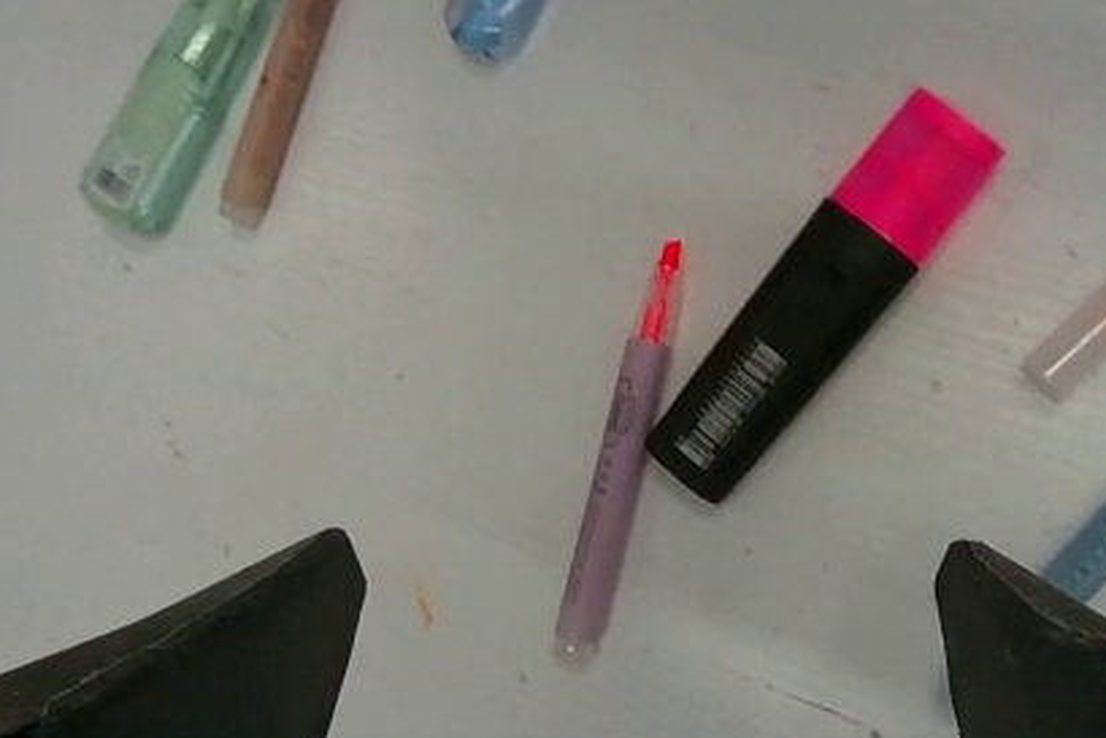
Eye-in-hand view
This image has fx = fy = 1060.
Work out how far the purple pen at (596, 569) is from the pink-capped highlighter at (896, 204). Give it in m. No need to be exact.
0.11
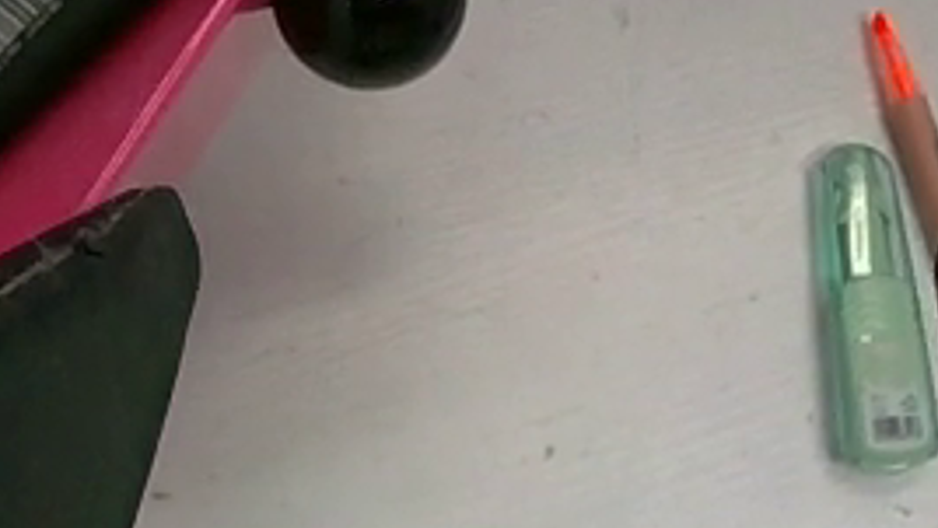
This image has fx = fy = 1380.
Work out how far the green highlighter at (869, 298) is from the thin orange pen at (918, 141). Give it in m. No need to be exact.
0.05
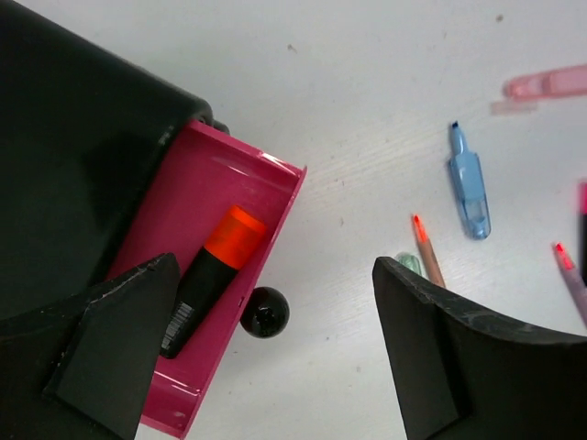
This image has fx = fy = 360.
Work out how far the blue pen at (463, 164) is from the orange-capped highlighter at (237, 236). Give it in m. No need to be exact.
0.24
